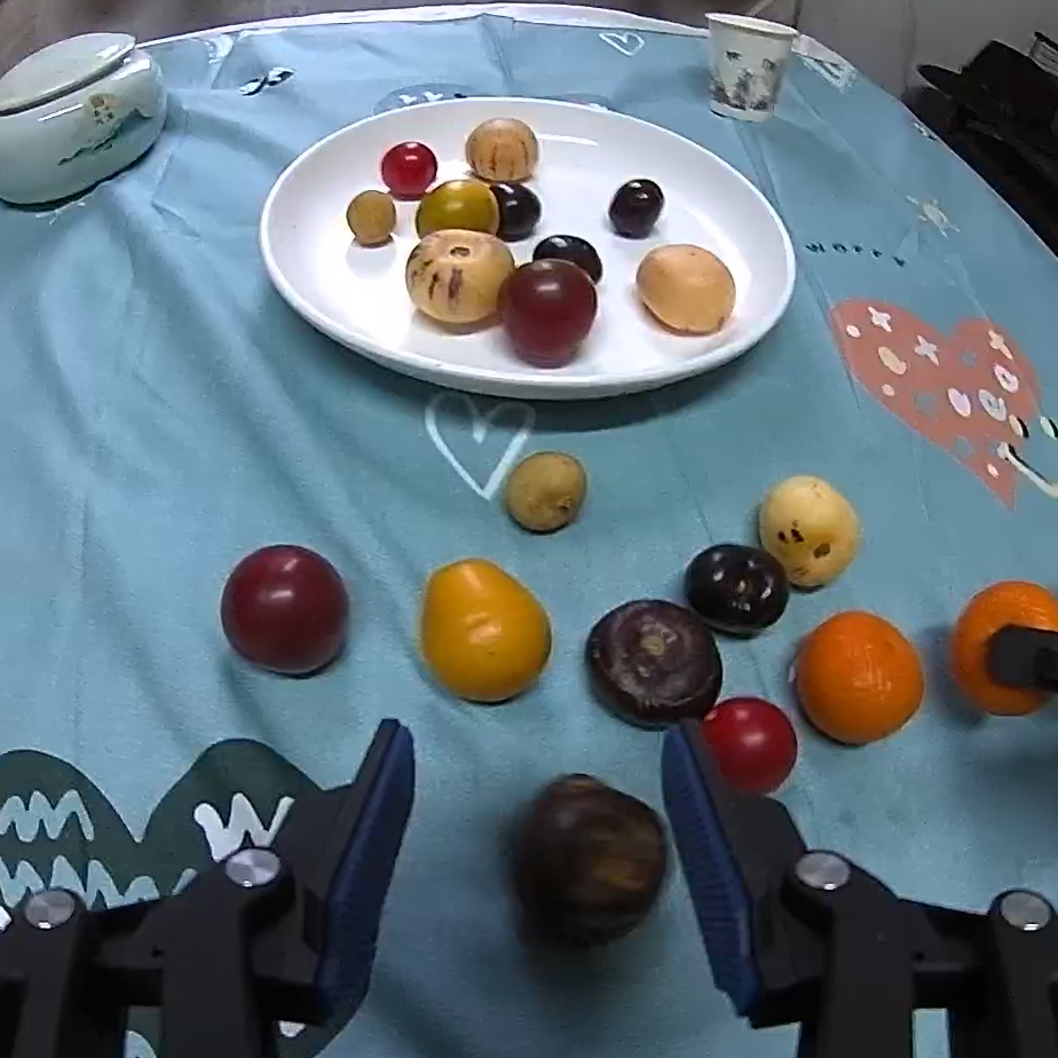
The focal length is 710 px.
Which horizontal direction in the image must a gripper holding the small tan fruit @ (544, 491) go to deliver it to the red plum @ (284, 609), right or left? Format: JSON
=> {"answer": "left"}
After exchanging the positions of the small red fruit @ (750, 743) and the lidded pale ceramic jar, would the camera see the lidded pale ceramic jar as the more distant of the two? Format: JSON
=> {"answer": "no"}
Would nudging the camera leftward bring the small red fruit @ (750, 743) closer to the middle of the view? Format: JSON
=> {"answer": "no"}
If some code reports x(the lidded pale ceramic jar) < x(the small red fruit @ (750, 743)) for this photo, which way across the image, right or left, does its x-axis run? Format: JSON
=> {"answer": "right"}
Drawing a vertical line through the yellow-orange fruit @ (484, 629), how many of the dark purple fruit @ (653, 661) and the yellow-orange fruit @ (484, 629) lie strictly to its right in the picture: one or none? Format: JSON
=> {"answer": "one"}
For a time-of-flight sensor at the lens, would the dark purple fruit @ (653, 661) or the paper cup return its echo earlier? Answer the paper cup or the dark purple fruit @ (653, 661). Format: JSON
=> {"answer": "the dark purple fruit"}
